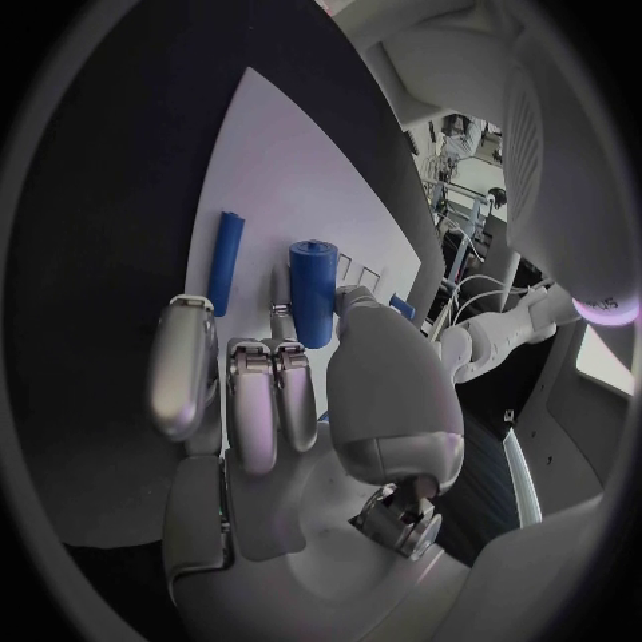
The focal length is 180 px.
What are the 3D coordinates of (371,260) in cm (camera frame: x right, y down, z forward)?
(6.5, -5.8, 20.9)

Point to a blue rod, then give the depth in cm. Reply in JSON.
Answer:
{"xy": [225, 261], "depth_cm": 9.0}

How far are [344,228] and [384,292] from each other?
0.411 feet

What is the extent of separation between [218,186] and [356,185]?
0.120m

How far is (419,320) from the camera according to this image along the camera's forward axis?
544 mm

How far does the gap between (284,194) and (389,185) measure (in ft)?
0.470

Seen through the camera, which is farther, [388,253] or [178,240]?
[388,253]

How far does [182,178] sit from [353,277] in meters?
0.156

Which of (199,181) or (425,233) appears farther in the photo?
(425,233)

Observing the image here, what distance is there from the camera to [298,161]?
0.348ft

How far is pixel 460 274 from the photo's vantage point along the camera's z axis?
3.909ft

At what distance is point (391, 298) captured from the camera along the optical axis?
28.1cm

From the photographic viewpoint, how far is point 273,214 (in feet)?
0.366

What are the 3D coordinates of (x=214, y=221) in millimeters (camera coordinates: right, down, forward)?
(-60, -46, 89)

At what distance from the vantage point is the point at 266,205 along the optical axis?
106 mm

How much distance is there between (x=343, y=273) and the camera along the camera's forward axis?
0.168 metres

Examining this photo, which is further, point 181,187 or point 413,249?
point 413,249

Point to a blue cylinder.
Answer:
[313,288]

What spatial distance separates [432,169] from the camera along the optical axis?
1.576 metres
